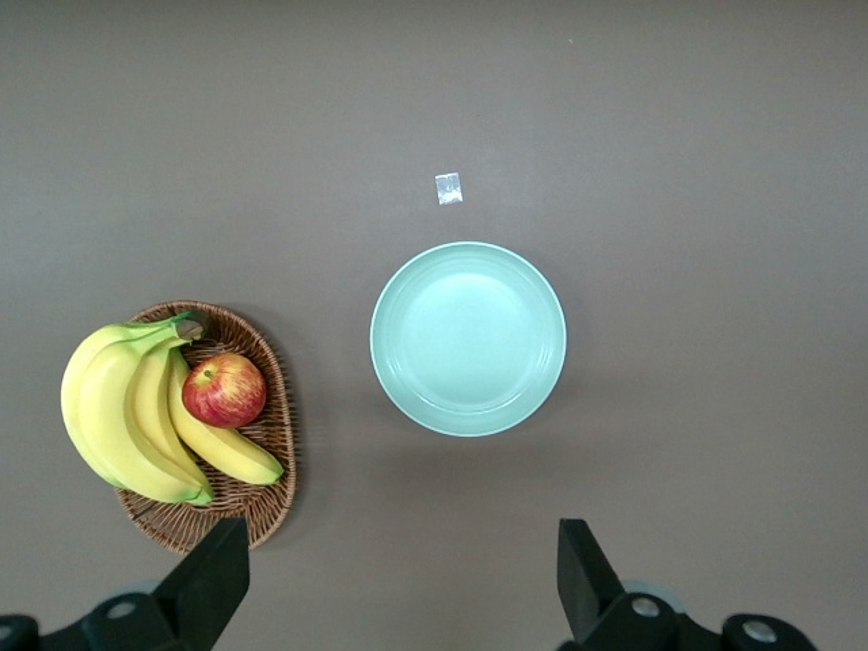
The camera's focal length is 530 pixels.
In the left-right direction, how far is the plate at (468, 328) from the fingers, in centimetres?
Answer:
About 4.1 centimetres to the right, I think.
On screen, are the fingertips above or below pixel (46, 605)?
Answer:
The fingertips appear above pixel (46, 605) in the photo.
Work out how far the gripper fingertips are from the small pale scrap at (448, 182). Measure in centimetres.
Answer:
That's about 43.1 centimetres.
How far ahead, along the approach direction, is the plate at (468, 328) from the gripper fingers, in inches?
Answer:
Approximately 15.2 inches.
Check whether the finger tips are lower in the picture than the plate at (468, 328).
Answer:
Yes.
